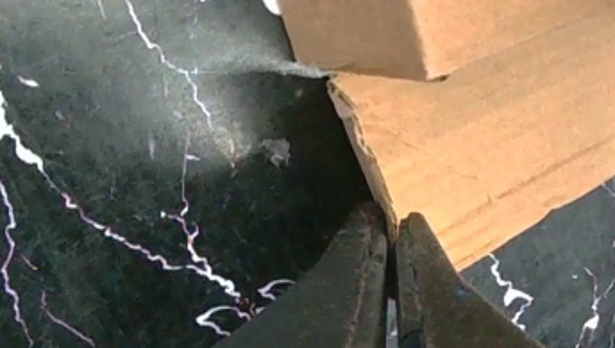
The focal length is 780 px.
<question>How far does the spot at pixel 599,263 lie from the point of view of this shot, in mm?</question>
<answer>190 millimeters.</answer>
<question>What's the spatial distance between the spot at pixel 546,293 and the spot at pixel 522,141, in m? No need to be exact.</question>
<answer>0.04 meters.</answer>
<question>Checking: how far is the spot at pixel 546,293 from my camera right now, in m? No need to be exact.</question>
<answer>0.19 meters.</answer>
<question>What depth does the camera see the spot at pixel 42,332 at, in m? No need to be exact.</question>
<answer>0.14 meters.</answer>
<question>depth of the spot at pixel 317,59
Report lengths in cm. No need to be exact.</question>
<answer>14 centimeters.</answer>
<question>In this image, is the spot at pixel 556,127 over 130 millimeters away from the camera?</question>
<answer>Yes.</answer>
